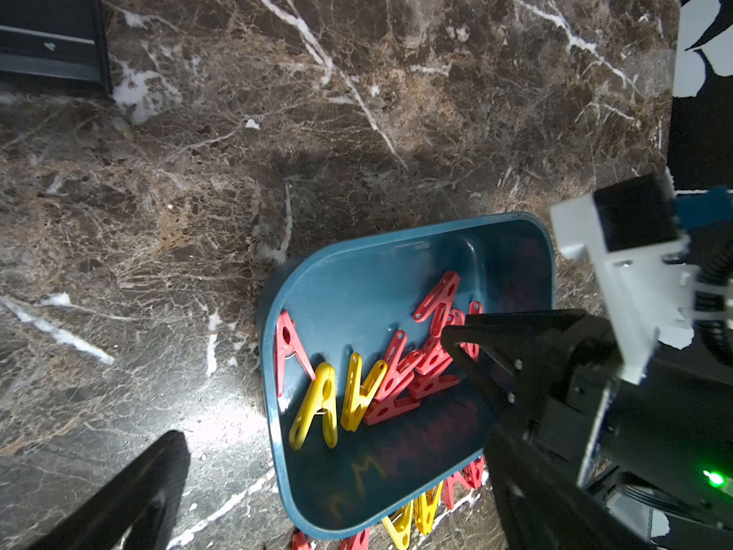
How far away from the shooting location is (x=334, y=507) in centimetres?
19.4

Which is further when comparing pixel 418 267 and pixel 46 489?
pixel 418 267

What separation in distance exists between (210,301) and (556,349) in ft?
0.660

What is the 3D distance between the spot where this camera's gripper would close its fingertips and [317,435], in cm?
15.4

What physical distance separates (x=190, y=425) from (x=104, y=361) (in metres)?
0.063

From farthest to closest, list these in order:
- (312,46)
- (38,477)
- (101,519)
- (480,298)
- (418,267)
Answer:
1. (480,298)
2. (418,267)
3. (312,46)
4. (38,477)
5. (101,519)

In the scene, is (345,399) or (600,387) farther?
(345,399)

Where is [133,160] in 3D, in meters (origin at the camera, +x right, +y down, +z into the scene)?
(-0.130, -0.060, 0.157)

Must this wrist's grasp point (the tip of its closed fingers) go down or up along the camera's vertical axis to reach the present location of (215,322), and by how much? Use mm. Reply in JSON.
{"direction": "up", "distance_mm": 19}

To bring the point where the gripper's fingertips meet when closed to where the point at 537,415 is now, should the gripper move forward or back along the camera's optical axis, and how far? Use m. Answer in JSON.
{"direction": "forward", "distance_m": 0.084}

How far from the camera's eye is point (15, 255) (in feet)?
0.442

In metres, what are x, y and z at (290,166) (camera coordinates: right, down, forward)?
(-0.053, -0.070, 0.206)

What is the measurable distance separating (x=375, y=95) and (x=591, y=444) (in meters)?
0.240

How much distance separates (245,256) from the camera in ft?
0.646

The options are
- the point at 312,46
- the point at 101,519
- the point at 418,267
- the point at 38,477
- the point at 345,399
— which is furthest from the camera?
the point at 418,267

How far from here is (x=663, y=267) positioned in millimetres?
154

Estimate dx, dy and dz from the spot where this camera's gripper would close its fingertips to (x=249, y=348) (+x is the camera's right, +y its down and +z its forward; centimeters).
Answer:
(-7.0, -0.1, 11.0)

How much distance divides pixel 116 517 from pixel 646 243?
0.687 feet

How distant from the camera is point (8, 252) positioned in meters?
0.133

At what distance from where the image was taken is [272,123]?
196 millimetres

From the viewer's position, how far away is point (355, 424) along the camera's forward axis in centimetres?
24.3

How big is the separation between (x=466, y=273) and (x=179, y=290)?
24.7 centimetres

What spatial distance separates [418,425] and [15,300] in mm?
272

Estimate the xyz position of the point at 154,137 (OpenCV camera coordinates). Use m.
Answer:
(-0.121, -0.073, 0.161)

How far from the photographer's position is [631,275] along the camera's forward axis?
0.160 m

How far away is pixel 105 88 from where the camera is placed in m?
0.135
